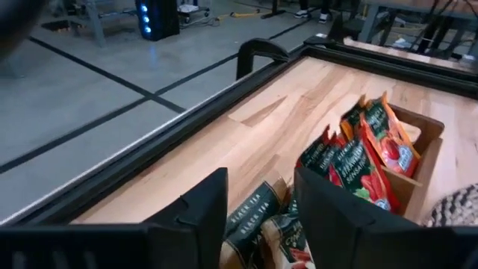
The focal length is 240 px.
- Please report the distance between the fingertips and the black frame rail. A rough figure will do.
- 7 inches.
